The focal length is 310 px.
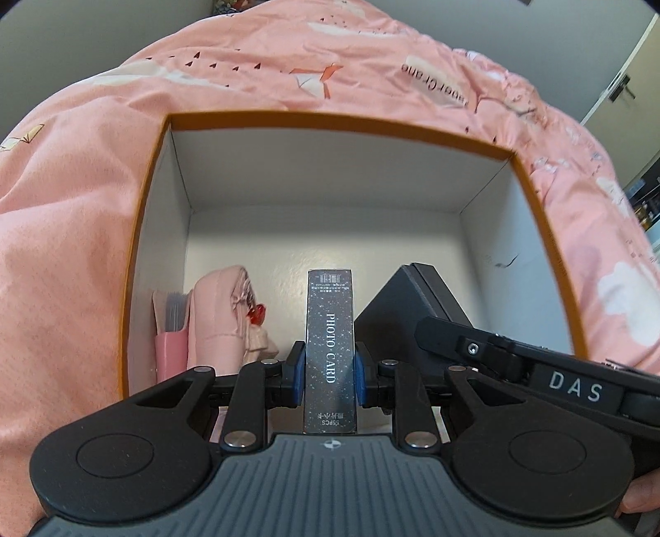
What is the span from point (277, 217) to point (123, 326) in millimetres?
192

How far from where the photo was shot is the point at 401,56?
0.496 metres

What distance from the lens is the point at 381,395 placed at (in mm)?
98

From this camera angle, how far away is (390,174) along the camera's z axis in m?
0.263

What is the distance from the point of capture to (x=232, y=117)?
0.182m

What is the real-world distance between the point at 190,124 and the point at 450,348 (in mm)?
214

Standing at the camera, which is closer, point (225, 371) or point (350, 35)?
point (225, 371)

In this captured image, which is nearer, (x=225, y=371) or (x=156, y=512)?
(x=156, y=512)

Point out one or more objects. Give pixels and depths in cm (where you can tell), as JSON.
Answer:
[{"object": "orange-rimmed white storage box", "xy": [331, 117], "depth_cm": 19.6}, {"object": "grey box", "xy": [413, 297], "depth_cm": 18.0}, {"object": "red charm", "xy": [257, 314]}, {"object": "pink printed duvet", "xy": [289, 62], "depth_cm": 42.7}]

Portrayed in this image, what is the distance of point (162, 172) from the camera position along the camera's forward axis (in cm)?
17.2

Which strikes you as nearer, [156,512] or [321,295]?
[156,512]

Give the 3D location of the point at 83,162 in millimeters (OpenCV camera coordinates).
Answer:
(-173, -80, 151)

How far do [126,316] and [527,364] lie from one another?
0.576ft

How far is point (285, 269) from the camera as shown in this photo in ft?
0.879

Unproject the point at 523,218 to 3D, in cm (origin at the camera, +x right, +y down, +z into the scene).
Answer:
(17.6, -5.4, 24.0)

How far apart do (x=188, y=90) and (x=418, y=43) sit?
62.8 cm

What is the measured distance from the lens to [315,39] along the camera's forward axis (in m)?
0.494

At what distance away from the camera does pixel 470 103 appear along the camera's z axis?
0.553m
